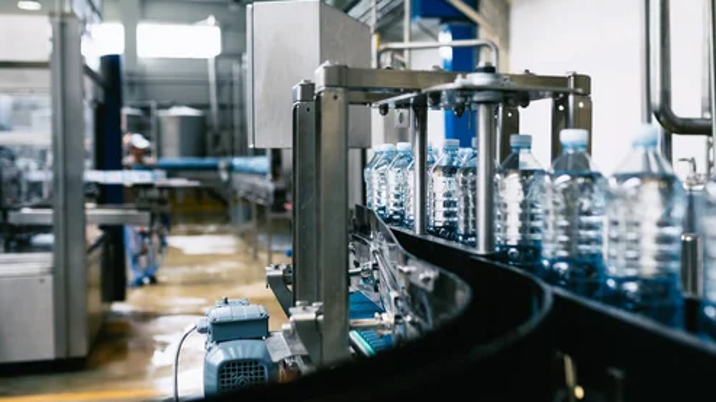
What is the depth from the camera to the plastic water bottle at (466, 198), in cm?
159.8
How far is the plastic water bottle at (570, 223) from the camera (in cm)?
118.7
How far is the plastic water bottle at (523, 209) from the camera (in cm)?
144.5
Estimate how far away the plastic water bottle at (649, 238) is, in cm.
103.9
